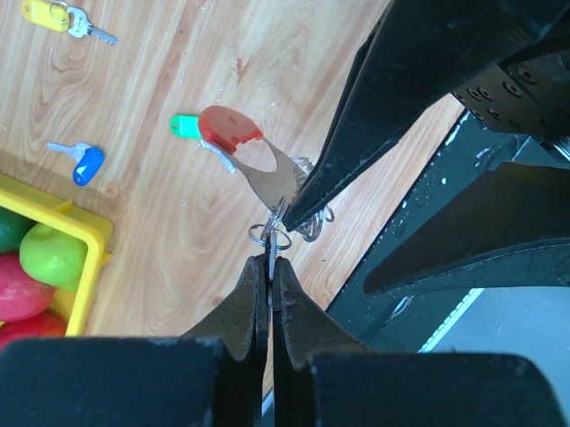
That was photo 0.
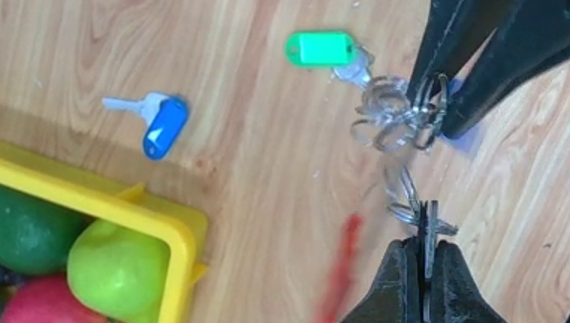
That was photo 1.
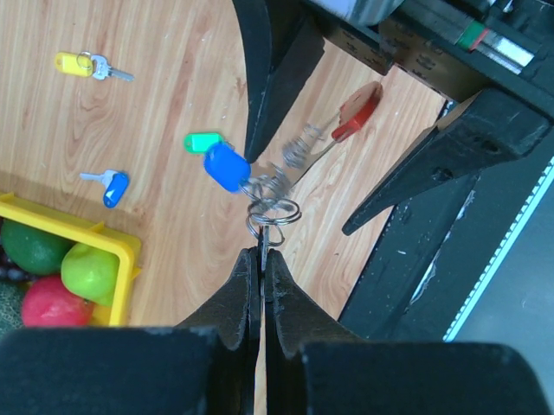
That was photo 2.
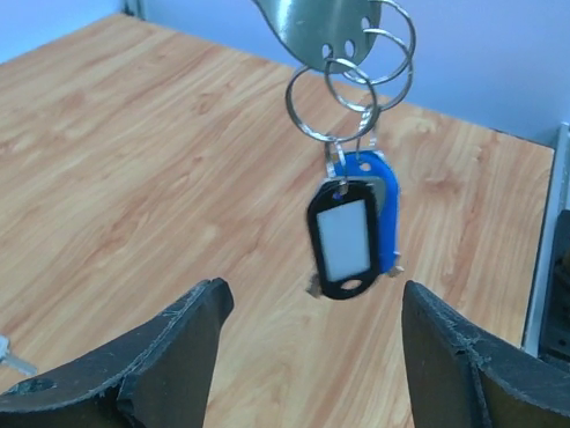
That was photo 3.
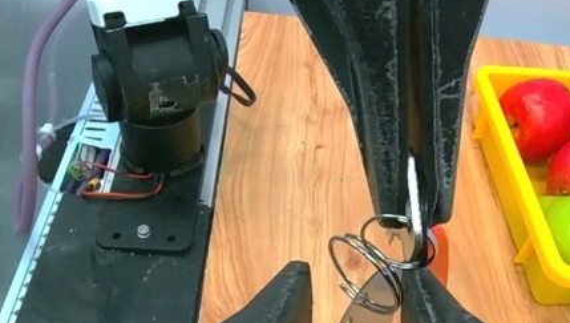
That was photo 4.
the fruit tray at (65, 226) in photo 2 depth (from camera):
40.4 cm.
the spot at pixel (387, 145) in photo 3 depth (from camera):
61.4 cm.
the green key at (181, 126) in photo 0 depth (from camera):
38.2 cm.
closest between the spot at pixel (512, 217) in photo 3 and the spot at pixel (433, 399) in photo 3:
The spot at pixel (433, 399) in photo 3.
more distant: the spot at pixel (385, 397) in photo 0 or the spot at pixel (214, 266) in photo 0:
The spot at pixel (214, 266) in photo 0.
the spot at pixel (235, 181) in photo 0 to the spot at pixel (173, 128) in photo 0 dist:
8.1 cm.
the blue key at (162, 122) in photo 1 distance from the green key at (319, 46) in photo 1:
12.4 cm.
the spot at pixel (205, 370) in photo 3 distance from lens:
12.4 cm.
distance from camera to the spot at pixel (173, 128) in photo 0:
38.6 cm.
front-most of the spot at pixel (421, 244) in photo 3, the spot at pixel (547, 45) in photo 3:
The spot at pixel (421, 244) in photo 3.
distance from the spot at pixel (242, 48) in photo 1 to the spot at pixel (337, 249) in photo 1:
15.1 cm.
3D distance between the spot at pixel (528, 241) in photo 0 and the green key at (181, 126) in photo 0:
34.0 cm.
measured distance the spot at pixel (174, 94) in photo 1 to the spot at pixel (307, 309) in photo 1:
17.9 cm.
